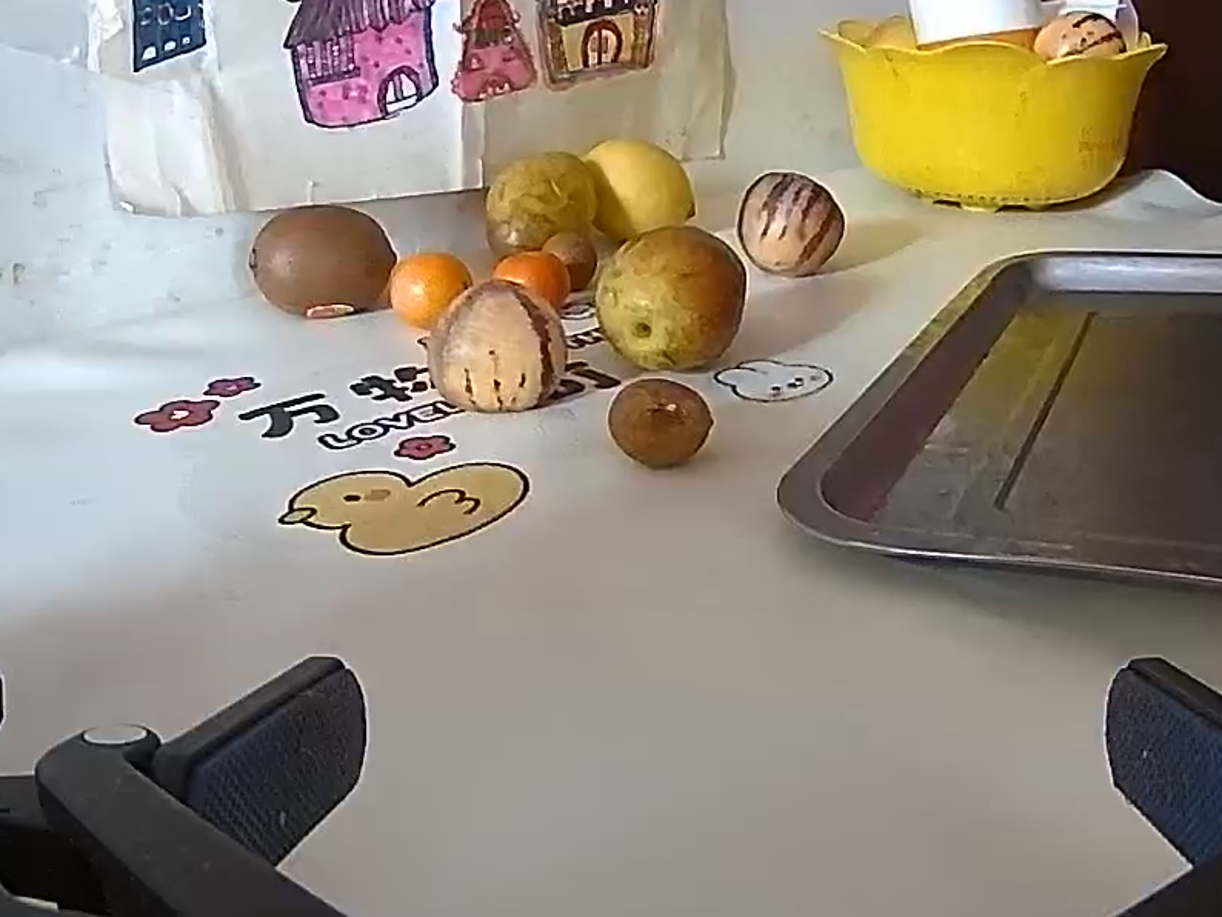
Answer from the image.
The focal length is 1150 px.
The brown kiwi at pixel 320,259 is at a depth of 467 mm.
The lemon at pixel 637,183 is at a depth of 575 mm.
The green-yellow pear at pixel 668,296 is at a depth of 389 mm.
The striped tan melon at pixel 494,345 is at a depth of 364 mm.
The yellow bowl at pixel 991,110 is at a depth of 600 mm.
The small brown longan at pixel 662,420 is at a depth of 331 mm.
